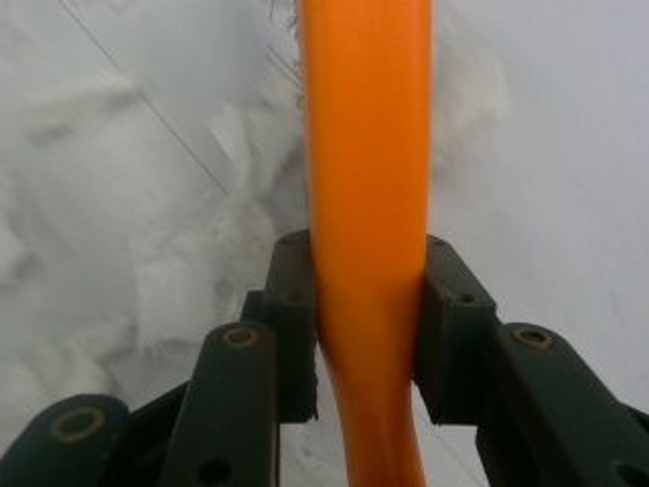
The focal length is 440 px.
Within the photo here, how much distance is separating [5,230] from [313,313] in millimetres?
134

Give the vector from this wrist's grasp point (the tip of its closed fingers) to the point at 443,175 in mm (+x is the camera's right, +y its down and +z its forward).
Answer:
(38, -32, 57)

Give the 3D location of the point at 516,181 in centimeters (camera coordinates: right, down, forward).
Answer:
(7.5, -2.4, 17.3)

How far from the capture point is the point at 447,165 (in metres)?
0.170

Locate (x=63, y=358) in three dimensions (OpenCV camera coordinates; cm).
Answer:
(-8.6, 3.8, 14.4)

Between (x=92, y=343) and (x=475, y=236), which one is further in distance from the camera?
(x=475, y=236)

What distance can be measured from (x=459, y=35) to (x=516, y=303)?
111mm

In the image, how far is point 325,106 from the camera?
77 millimetres

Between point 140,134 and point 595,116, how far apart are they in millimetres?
181

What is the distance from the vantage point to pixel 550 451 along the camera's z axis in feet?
0.170

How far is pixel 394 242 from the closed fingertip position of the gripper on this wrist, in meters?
0.032

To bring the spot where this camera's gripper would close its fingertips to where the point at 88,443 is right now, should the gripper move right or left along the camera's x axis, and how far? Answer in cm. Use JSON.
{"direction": "left", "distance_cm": 3.7}

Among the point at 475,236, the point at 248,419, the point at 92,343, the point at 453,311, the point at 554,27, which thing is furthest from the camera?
the point at 554,27

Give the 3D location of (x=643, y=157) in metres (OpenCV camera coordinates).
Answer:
(0.130, -0.035, 0.180)

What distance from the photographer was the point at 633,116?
18.3 centimetres

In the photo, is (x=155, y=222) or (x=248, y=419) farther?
(x=155, y=222)

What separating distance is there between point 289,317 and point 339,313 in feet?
0.046

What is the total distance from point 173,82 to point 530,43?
0.483ft

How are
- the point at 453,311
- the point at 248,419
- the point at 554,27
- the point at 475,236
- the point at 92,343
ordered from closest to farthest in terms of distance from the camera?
the point at 248,419
the point at 453,311
the point at 92,343
the point at 475,236
the point at 554,27

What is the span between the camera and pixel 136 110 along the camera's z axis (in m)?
0.164

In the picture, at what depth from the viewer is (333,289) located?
0.281ft

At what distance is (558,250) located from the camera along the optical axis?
0.169 meters

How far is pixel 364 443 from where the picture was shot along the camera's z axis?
0.093 metres

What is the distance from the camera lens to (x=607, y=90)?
18.4 centimetres

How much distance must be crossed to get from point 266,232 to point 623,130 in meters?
0.152

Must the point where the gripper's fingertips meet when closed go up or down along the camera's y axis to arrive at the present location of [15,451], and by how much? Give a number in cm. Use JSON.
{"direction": "down", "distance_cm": 1.8}

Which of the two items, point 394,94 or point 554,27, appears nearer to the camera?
point 394,94
